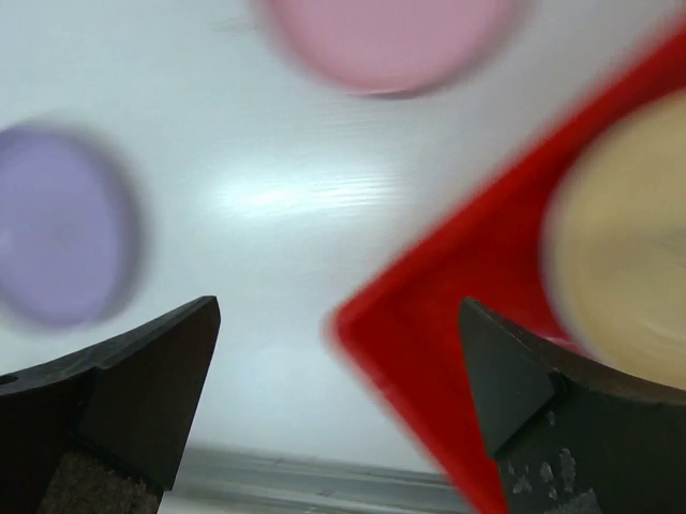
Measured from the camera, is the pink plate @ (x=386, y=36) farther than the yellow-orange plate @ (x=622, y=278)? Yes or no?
yes
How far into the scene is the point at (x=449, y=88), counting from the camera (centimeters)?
Maybe 31.3 cm.
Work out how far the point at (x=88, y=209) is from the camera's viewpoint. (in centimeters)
The depth is 39.5 cm.
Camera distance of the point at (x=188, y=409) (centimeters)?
The point at (x=188, y=409) sits about 12.3 cm away.
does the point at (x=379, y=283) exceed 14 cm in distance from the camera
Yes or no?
yes
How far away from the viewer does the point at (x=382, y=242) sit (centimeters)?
The point at (x=382, y=242) sits about 34.2 cm away.
